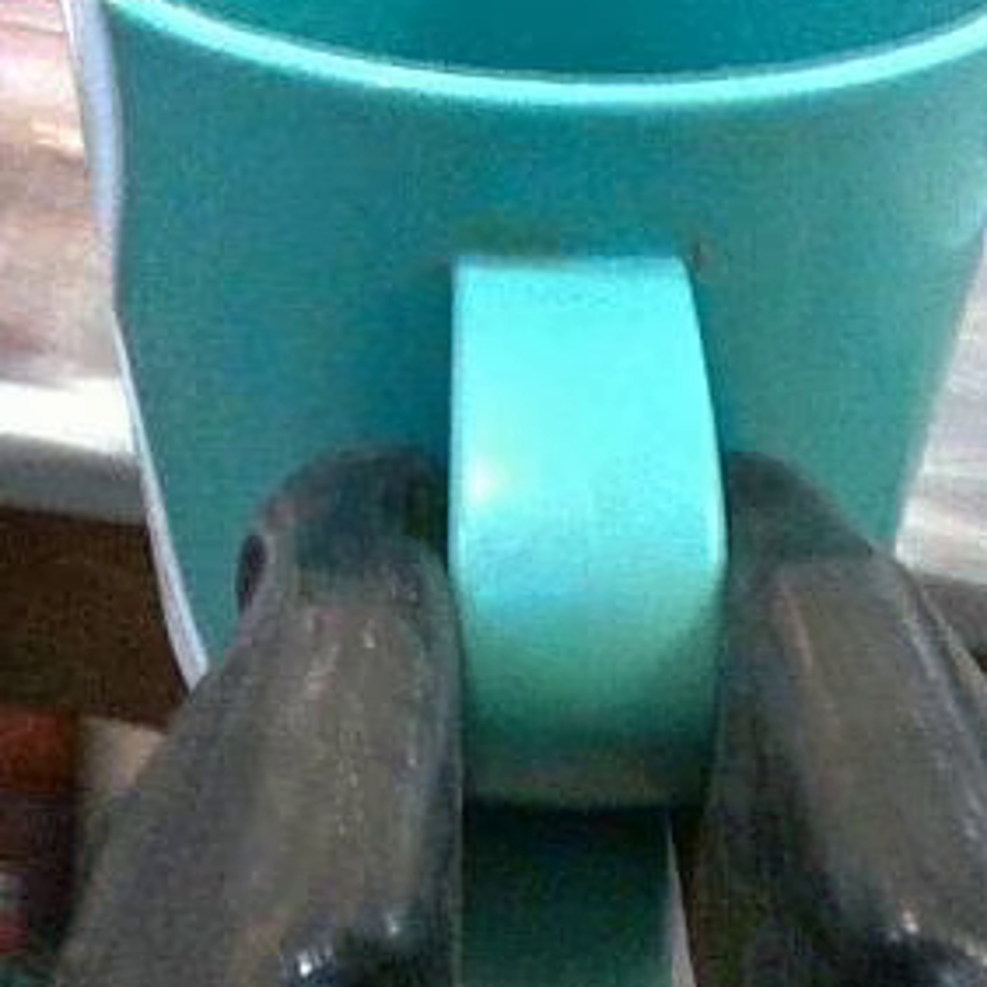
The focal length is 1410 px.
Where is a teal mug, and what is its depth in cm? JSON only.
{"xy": [554, 145], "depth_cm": 8.1}
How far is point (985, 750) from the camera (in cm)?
6.4
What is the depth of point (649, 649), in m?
0.073
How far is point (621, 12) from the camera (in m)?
0.152
